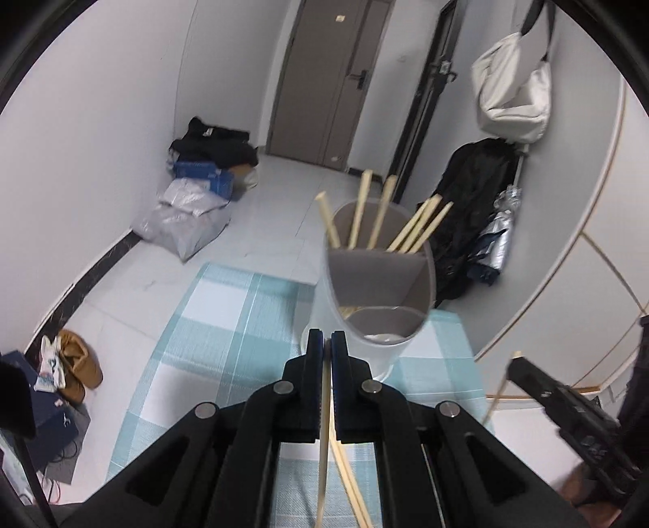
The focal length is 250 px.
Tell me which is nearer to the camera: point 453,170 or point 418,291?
point 418,291

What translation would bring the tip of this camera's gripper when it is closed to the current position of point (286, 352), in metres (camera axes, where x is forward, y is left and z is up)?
(0.158, 0.044, -0.055)

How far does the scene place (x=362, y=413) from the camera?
6.5 cm

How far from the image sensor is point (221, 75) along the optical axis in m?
1.09

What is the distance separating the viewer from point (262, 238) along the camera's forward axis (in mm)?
1189

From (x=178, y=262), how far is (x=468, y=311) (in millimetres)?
1053

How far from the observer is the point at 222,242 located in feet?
3.57

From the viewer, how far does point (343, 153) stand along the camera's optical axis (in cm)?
227.1

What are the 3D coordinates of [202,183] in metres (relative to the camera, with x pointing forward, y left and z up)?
(1.104, 0.618, 0.475)

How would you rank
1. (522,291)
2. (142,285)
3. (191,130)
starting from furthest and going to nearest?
(191,130) → (142,285) → (522,291)

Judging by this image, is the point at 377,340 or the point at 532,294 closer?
the point at 377,340

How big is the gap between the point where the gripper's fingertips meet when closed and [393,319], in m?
0.11

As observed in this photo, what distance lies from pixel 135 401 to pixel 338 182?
7.049 ft

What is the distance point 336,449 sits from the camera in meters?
0.18

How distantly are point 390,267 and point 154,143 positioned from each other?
119.5 centimetres

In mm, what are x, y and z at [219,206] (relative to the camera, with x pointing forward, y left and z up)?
(1127, 518, 349)

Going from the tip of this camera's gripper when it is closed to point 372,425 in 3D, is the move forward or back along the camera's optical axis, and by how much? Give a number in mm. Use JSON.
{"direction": "back", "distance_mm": 69}

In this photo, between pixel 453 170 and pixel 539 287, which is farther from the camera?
pixel 453 170

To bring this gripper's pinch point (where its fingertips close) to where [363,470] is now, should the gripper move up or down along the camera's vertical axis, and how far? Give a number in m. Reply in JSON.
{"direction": "down", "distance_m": 0.158}

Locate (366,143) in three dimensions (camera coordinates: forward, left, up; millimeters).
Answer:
(2167, -408, 1299)

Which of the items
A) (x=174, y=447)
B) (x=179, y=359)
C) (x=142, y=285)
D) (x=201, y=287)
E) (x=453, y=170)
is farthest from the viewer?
(x=142, y=285)

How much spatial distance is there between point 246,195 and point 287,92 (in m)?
1.32

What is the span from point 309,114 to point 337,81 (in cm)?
43.9

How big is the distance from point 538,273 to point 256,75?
2.27m

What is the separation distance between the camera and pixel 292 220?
54.65 inches

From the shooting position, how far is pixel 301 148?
2.29 m

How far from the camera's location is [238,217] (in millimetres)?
1292
